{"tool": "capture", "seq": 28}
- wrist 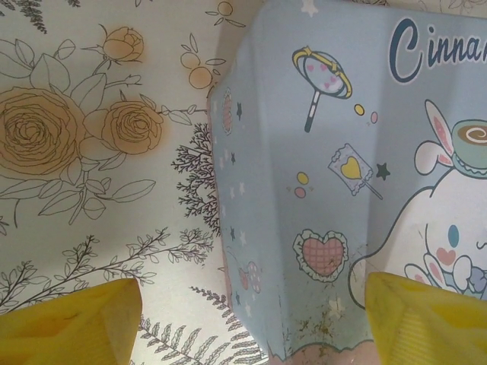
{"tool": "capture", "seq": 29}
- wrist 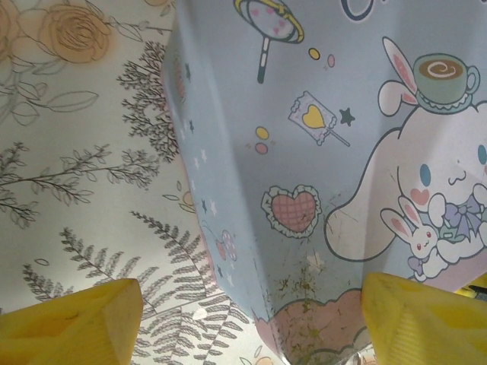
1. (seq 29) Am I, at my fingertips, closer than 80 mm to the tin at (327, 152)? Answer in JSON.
{"result": true}
